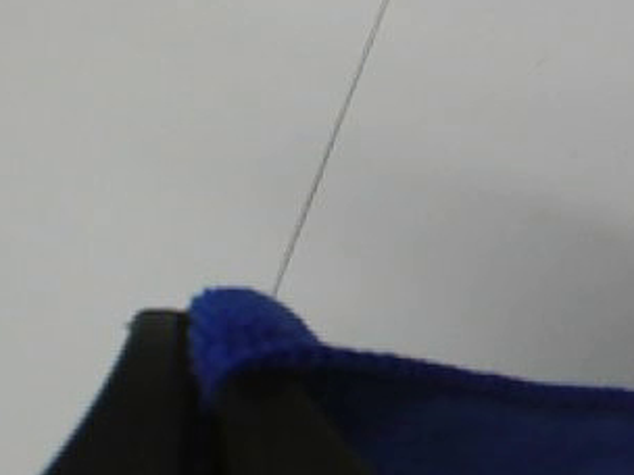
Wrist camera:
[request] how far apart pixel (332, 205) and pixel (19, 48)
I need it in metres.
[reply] 0.397 metres
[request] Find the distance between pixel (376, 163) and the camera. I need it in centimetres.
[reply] 70.3 centimetres
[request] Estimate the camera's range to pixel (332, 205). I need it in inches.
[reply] 28.1 inches
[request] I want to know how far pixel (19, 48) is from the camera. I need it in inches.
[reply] 36.9 inches
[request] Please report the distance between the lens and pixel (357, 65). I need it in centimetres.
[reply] 72.7 centimetres
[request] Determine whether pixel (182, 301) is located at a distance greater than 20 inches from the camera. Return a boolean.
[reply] True
